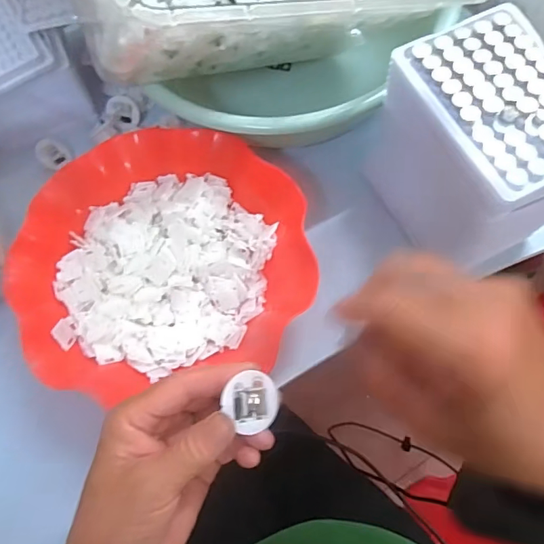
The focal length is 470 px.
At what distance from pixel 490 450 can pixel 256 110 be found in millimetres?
418

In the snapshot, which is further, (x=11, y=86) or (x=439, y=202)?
(x=11, y=86)

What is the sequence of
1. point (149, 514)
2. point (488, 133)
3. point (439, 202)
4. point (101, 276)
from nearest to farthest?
point (149, 514), point (488, 133), point (439, 202), point (101, 276)

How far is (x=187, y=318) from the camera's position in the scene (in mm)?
389

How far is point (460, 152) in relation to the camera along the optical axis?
288 millimetres

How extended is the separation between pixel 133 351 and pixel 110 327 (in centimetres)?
2.6

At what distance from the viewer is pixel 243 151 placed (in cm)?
38.3

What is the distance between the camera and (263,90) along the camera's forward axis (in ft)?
1.626

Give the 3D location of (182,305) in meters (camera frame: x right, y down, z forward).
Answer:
(-0.074, 0.028, 0.391)

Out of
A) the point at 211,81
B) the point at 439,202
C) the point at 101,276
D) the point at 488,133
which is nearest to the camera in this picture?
the point at 488,133

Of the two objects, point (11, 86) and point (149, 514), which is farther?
point (11, 86)

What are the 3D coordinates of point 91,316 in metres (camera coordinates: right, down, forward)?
(-0.141, 0.034, 0.367)

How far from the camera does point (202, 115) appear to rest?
36.8 centimetres

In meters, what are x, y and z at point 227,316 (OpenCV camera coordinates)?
(-0.037, 0.036, 0.390)

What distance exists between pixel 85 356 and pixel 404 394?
24.5 cm

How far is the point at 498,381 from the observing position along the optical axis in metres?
0.175

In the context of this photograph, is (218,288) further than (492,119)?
Yes

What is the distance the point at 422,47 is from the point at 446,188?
0.095 metres

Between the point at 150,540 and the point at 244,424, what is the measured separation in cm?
7.1

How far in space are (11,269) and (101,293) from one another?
6.6cm

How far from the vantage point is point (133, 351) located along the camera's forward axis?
1.182 ft

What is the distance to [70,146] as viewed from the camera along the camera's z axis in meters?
0.463

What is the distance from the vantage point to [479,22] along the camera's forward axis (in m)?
0.319
